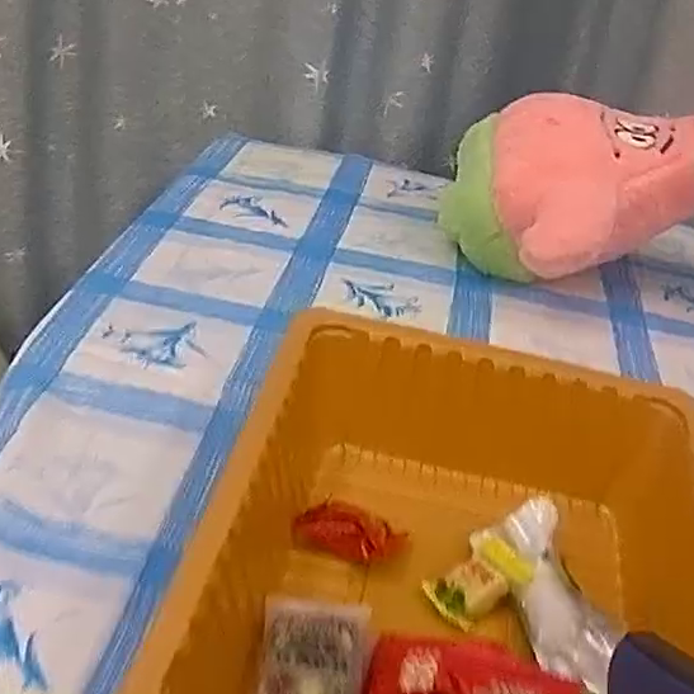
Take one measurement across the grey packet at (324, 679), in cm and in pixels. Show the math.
Actual size ≈ 3.9 cm
Edge pixels: (259, 671), (362, 684)
Size in the image = √((362 - 259)² + (684 - 671)²) = 104 px
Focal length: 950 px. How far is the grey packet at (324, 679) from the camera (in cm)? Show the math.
Depth = focal length × actual size / size in the image = 950 × 3.9 / 104 = 35.6 cm
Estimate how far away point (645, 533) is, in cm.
43.6
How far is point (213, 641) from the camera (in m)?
0.329
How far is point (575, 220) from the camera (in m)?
0.596
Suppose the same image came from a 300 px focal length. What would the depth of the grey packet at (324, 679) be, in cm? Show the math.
Depth = focal length × actual size / size in the image = 300 × 3.9 / 104 = 11.2 cm
